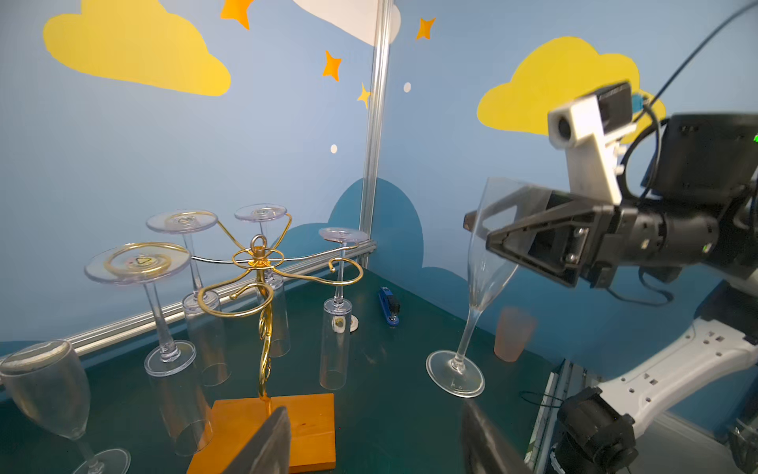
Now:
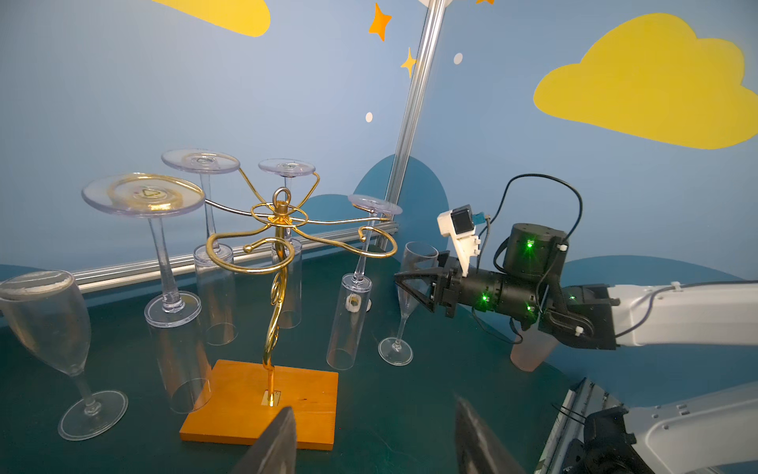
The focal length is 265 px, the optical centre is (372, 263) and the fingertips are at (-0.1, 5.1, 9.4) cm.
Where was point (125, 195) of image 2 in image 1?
[122, 266]
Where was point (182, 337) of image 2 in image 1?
[181, 383]
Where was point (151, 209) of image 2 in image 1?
[145, 275]
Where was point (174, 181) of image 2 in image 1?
[161, 245]
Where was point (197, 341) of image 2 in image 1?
[195, 384]
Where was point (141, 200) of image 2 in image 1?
[135, 269]
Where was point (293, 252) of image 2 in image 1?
[272, 293]
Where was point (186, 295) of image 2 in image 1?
[181, 343]
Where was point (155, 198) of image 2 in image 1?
[147, 265]
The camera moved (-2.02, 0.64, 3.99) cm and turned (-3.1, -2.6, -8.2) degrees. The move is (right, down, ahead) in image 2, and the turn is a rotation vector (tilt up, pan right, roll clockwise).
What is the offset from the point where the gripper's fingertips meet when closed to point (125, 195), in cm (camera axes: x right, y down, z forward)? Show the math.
In image 1: (122, 266)
Lens distortion: small, but non-square pixels can throw off triangulation
Estimated depth ≈ 19.2 cm
Right of the camera ≈ -17.9 cm
Down from the camera ≈ -4.7 cm
From the fingertips = (right, down, depth) - fingertips = (-17.9, -4.7, 19.2) - (-0.1, 5.1, 9.4) = (-17.8, -9.8, 9.8) cm
Would closing now pinch that exact spot? no
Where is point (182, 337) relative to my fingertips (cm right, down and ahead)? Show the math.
In image 1: (181, 383)
Lens distortion: small
Without the rotation = (181, 383) rotated by (3.1, 2.6, 8.2) degrees = (189, 337)
Shift in x = 189 - 182 = 7 px, too small to triangulate
Estimated depth ≈ 25.5 cm
Right of the camera ≈ -18.3 cm
Down from the camera ≈ 6.5 cm
From the fingertips = (right, down, depth) - fingertips = (-18.3, 6.5, 25.5) - (-0.1, 5.1, 9.4) = (-18.2, 1.4, 16.1) cm
Would closing now pinch that exact spot? no
